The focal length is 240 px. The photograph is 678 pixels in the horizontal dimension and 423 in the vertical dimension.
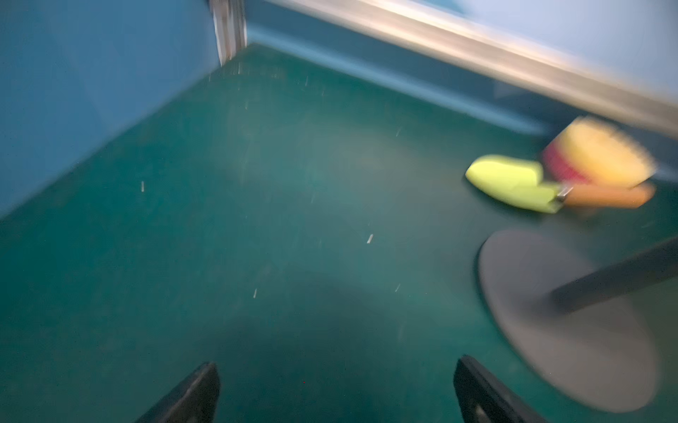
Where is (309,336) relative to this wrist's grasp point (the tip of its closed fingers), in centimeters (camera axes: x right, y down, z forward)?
(-1.5, 1.0, 4.9)

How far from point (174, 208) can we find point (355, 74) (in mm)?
311

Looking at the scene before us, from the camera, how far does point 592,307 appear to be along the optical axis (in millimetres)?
195

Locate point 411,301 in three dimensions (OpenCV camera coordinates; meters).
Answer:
(0.055, 0.048, 0.170)

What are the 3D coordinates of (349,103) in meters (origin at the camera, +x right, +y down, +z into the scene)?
(0.018, -0.152, 0.306)

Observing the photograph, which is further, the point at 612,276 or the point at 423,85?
the point at 423,85

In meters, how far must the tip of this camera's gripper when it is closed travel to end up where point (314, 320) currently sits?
0.06

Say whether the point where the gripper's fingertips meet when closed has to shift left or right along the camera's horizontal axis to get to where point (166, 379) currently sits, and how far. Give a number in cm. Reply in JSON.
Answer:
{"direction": "left", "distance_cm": 8.5}

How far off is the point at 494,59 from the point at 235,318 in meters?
0.38

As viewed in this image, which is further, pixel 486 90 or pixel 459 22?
pixel 486 90

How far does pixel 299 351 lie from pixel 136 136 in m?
0.22

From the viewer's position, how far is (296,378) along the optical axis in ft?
0.43

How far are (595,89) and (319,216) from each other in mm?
370

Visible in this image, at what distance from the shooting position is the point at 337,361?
0.14 m

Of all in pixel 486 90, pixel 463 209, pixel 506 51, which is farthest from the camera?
pixel 486 90

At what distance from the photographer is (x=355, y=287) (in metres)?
0.17

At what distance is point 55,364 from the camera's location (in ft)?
0.38

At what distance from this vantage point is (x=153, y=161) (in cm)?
19.4

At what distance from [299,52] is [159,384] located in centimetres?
40.3

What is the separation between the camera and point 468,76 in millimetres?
327

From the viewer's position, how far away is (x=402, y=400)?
0.442 feet

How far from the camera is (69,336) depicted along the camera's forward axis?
122 millimetres

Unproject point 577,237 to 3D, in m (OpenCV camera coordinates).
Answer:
(0.255, 0.007, 0.248)

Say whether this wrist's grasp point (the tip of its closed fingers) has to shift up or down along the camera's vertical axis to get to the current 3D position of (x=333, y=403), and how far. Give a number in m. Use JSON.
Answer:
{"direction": "down", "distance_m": 0.037}

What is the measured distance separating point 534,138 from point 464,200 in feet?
0.74

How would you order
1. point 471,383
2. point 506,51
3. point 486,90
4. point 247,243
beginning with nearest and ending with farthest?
1. point 471,383
2. point 247,243
3. point 506,51
4. point 486,90

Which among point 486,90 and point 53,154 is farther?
point 486,90
